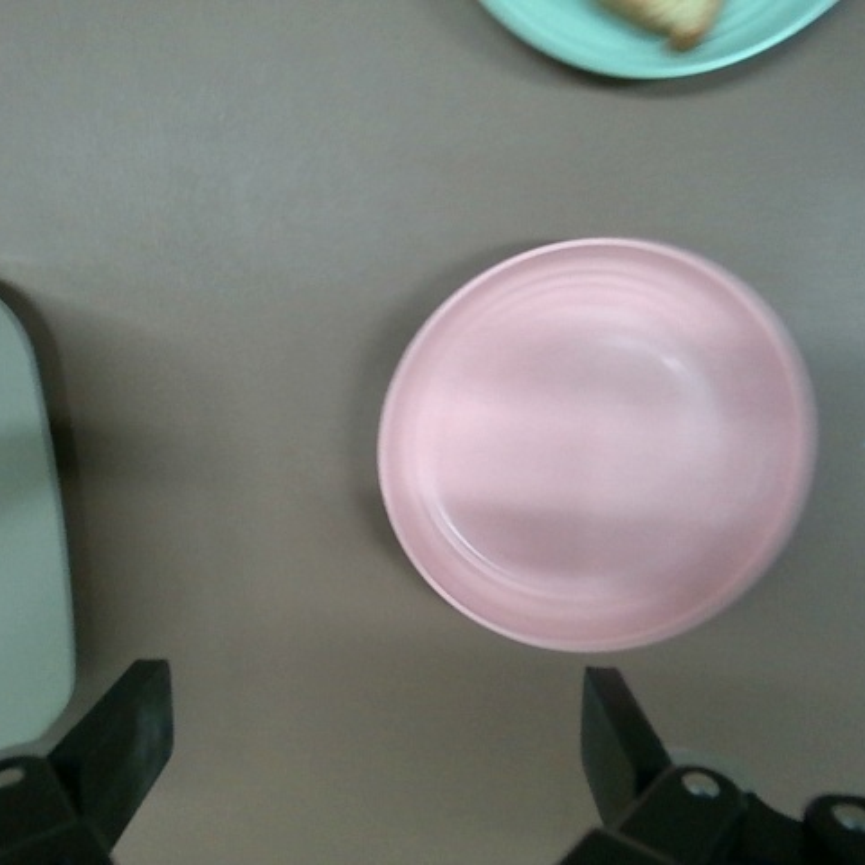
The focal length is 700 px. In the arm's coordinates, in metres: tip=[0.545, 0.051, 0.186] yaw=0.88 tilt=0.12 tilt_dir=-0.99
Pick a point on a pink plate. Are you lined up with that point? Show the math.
Pink plate: at (599, 424)
Spot straight below the gripper: (414, 488)
Gap right in the image ≈ 0.092 m
Gap up in the image ≈ 0.030 m
Image right, in the arm's axes = (cos(yaw), sin(yaw)) = (cos(0.88), sin(0.88)) = (0.637, 0.771)
Image up, in the arm's axes = (-sin(yaw), cos(yaw)) = (-0.771, 0.637)
Move = gap right * image right + gap up * image up = 0.092 * (0.637, 0.771) + 0.030 * (-0.771, 0.637) = (0.035, 0.090) m
Goal = tip + move = (0.545, 0.051) + (0.035, 0.090) = (0.580, 0.141) m
Length of the move = sqrt(0.035^2 + 0.090^2) = 0.097 m
Lined up (within 0.02 m)? 0.097 >= 0.02, so no
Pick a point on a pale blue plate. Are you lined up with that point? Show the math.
Pale blue plate: at (573, 31)
Spot straight below the gripper: (414, 488)
Gap right in the image ≈ 0.073 m
Gap up in the image ≈ 0.203 m
Image right, in the arm's axes = (cos(yaw), sin(yaw)) = (cos(0.88), sin(0.88)) = (0.637, 0.771)
Image up, in the arm's axes = (-sin(yaw), cos(yaw)) = (-0.771, 0.637)
Move = gap right * image right + gap up * image up = 0.073 * (0.637, 0.771) + 0.203 * (-0.771, 0.637) = (-0.110, 0.186) m
Goal = tip + move = (0.545, 0.051) + (-0.110, 0.186) = (0.435, 0.237) m
Length of the move = sqrt((-0.110)^2 + 0.186^2) = 0.216 m
Lined up (within 0.02 m)? 0.216 >= 0.02, so no
